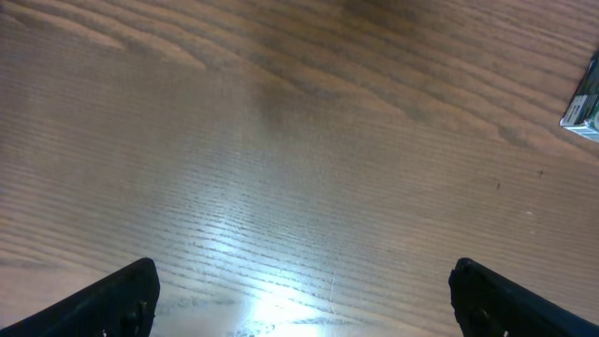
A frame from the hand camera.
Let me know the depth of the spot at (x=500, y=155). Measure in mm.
about 251 mm
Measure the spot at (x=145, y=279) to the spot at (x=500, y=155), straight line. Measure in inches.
about 10.6 in
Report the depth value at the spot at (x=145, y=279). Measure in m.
about 0.089 m
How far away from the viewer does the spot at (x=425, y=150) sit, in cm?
about 24.8 cm
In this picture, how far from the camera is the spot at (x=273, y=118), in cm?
about 24.1 cm
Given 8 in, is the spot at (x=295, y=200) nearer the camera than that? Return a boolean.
false
